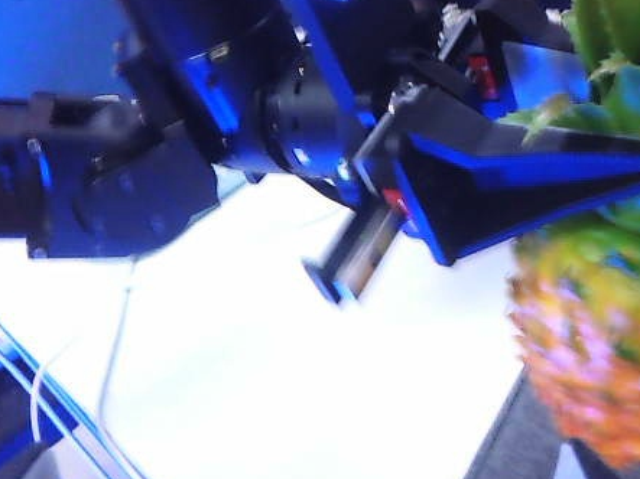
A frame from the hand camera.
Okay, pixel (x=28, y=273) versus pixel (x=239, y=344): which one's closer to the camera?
Pixel (x=239, y=344).

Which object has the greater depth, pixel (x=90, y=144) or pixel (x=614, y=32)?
Pixel (x=90, y=144).

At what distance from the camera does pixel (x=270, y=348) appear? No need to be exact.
19 inches.

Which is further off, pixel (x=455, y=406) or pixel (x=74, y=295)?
Pixel (x=74, y=295).

